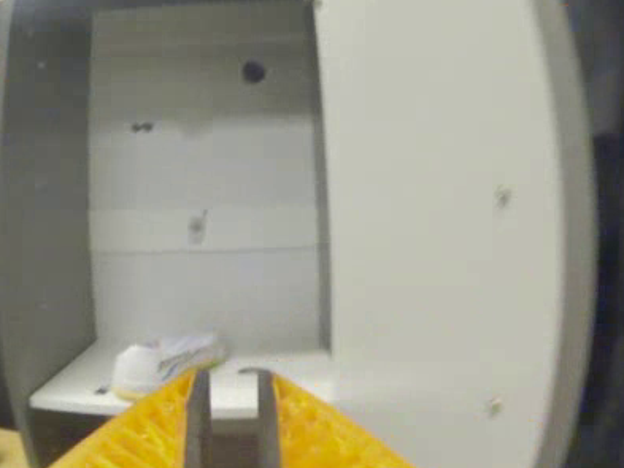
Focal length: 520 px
closest to lens, the point at (431, 92) or the point at (267, 16) ... The point at (431, 92)
camera range to the point at (531, 281) ... 178 mm
camera depth of the point at (423, 180) ... 280 mm
the point at (594, 122) depth value ... 873 mm
